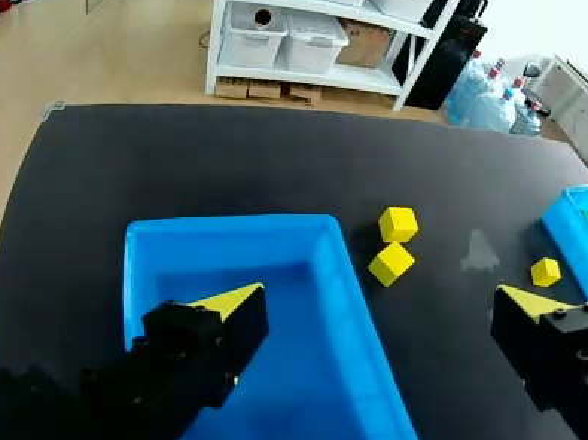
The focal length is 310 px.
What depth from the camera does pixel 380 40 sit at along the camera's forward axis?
1464 mm

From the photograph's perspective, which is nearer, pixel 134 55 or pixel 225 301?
pixel 225 301

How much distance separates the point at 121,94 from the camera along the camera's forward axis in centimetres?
136.7

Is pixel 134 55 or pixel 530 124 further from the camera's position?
pixel 134 55

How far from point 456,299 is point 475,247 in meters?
0.090

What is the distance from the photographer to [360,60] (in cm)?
156.7

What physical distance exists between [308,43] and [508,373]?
1.483 metres

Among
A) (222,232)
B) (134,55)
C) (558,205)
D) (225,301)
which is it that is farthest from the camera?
(134,55)

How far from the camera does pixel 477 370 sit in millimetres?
262

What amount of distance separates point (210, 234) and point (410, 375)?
0.215 m

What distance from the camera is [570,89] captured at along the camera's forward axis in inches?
79.25

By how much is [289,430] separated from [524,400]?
0.844 ft

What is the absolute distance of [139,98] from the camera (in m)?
1.377

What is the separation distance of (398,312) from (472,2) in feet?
5.986

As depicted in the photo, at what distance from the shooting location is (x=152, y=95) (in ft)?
4.623

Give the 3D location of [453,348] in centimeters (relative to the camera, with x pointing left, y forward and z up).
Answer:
(-15.3, 27.5, -14.0)

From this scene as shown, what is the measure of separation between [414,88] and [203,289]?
5.904 ft

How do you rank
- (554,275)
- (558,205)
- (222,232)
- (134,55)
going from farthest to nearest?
(134,55) > (558,205) > (554,275) > (222,232)

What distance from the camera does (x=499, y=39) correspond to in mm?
1851

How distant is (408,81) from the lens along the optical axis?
1.561m

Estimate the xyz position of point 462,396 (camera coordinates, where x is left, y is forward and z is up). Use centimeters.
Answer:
(-15.0, 24.5, -18.5)

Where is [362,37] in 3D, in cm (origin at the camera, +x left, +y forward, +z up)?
(-32.5, 144.3, 97.1)

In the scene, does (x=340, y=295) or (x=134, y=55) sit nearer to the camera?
(x=340, y=295)
